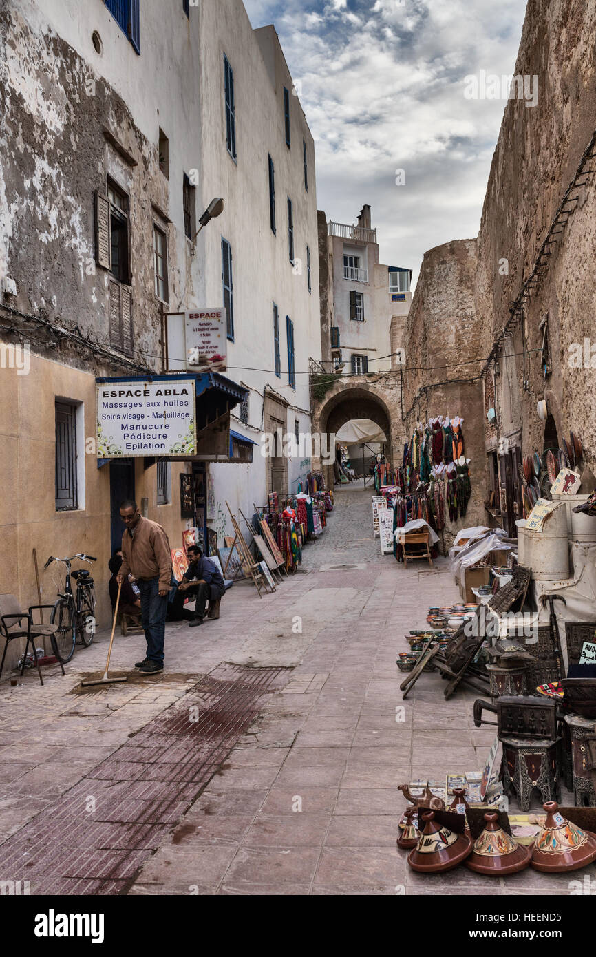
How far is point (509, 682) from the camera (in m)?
4.828
